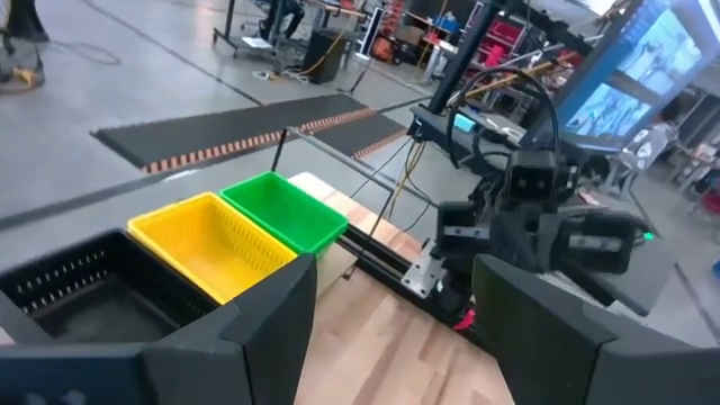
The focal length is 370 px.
Depth comparison between the surface at (263, 102) and the surface at (50, 107): which is farther?
A: the surface at (50, 107) B: the surface at (263, 102)

B

The surface at (289, 28) or the surface at (371, 53): which one is nearer the camera?
A: the surface at (371, 53) B: the surface at (289, 28)

B

Q: distance between the surface at (252, 36) and the surface at (50, 107)?
A: 1.89m B: 4.59m C: 1.21m D: 2.95m

D

How far does the surface at (169, 107) lie from the point of view of this shot?
A: 2.77m B: 4.12m

A

